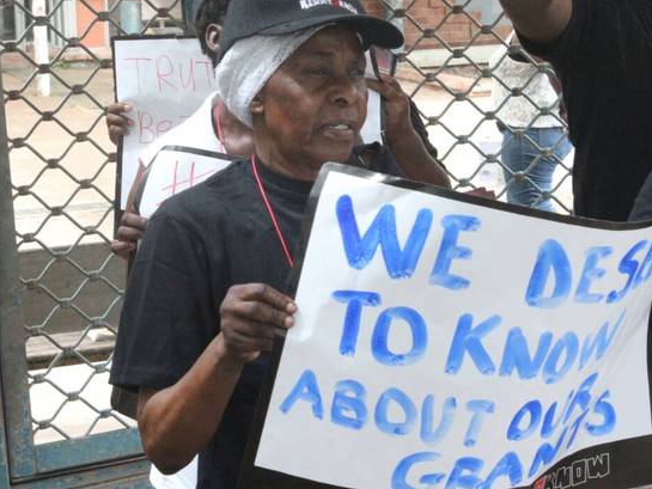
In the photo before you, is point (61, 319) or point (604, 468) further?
point (61, 319)

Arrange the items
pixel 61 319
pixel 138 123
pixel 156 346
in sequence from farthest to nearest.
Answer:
pixel 61 319
pixel 138 123
pixel 156 346

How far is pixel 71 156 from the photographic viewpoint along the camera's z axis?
536 inches

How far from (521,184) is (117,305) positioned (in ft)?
5.33

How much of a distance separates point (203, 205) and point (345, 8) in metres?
0.39

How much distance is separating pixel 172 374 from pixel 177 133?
985mm

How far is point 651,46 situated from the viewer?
2.75 metres

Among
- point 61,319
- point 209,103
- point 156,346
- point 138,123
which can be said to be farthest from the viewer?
point 61,319

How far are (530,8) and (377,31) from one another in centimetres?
73

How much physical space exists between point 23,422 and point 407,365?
231 cm

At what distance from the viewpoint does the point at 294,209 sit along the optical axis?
185cm

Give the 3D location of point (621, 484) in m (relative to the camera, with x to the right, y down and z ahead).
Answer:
(0.48, 0.39, 1.97)

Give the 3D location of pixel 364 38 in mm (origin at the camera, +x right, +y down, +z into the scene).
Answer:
(64, -345, 2008)

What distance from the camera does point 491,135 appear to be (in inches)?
468

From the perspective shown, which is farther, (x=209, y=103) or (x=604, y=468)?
(x=209, y=103)

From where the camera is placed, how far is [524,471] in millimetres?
1827

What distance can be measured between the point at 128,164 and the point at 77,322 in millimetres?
1354

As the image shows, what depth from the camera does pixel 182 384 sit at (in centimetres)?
167

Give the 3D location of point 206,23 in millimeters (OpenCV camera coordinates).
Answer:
(-271, -501, 2701)

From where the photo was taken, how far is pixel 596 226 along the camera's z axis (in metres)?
1.81

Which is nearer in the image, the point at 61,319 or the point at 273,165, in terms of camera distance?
the point at 273,165

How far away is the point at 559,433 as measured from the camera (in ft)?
6.12

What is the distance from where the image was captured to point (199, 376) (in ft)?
5.39
